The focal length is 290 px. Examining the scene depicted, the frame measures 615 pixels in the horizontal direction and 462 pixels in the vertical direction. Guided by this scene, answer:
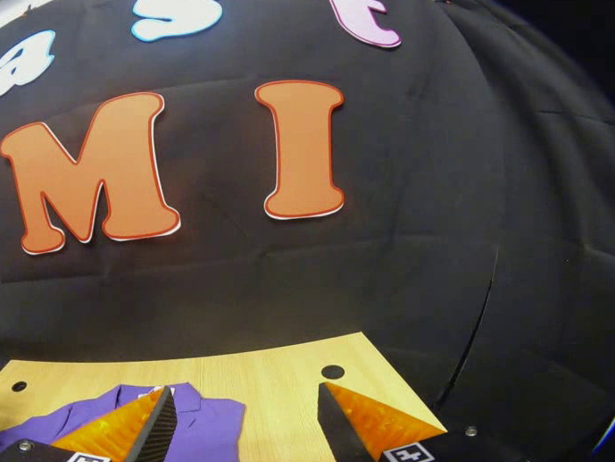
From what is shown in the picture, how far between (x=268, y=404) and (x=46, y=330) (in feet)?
1.898

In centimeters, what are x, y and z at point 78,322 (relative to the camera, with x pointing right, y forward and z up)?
(-51.5, 46.7, -22.5)

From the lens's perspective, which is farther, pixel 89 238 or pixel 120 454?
pixel 89 238

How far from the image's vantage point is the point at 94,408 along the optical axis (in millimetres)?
343

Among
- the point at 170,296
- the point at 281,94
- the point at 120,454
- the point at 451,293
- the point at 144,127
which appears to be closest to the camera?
the point at 120,454

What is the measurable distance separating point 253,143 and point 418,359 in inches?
31.36

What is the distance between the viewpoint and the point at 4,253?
0.350m

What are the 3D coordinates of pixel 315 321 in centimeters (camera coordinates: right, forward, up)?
(2.6, 66.8, -24.6)

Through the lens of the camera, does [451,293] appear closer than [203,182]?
No

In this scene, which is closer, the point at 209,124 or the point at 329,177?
the point at 209,124

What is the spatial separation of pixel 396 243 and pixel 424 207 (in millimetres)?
118

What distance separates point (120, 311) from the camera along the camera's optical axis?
1.632 ft

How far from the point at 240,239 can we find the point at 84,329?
0.453 meters

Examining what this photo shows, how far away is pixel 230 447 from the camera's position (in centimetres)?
32.7

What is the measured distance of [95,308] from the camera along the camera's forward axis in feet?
1.553

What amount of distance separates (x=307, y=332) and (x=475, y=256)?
0.512 metres

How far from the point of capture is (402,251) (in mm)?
657

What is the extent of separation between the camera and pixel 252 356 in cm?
64.0

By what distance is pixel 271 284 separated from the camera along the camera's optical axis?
591 mm

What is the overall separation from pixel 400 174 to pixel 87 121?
0.621m

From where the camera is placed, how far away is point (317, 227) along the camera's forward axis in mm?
575

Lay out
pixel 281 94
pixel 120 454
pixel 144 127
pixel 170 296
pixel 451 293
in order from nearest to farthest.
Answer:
pixel 120 454, pixel 144 127, pixel 281 94, pixel 170 296, pixel 451 293

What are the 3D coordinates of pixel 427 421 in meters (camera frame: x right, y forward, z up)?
(0.265, 0.402, -0.384)
